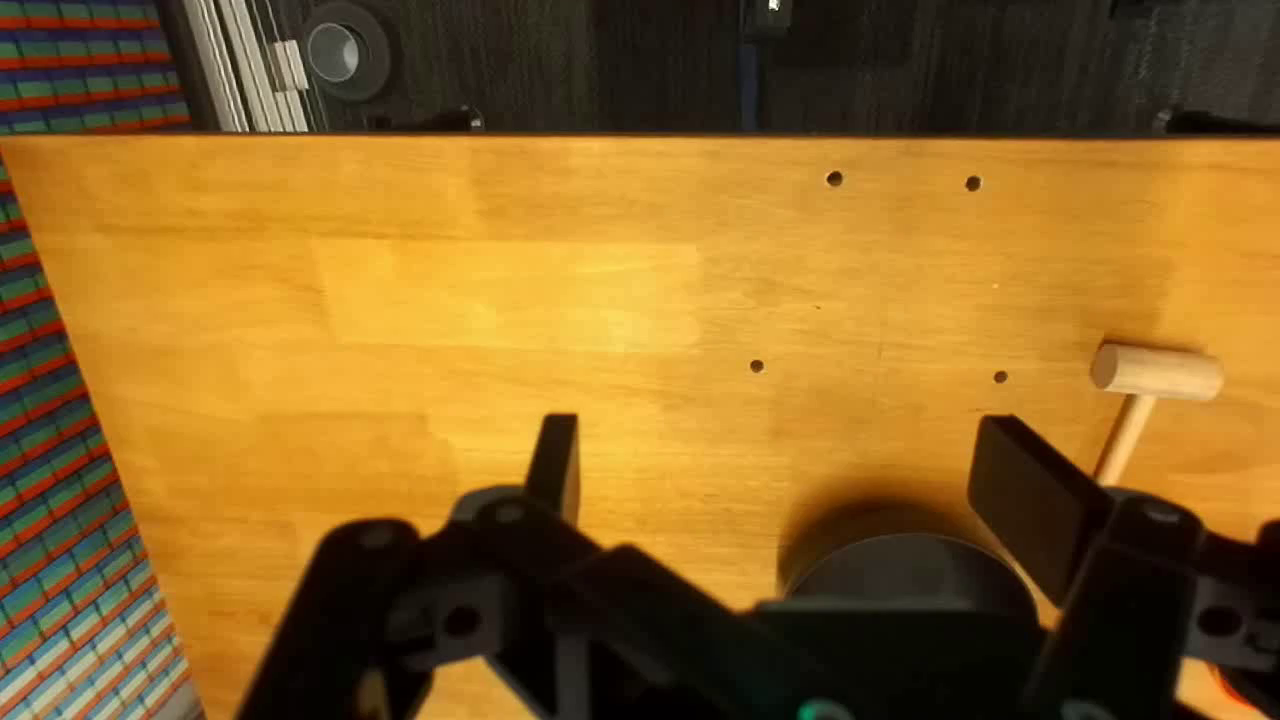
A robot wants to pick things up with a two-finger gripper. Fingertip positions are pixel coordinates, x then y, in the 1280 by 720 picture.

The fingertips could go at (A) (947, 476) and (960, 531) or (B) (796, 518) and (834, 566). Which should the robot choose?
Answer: B

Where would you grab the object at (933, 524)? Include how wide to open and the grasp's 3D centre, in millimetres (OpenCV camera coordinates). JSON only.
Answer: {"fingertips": [[843, 499], [862, 550]], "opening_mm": 46, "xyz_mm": [148, 114, 517]}

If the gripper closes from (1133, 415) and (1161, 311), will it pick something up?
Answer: Yes

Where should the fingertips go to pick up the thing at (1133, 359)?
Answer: [[1142, 399], [1161, 329]]

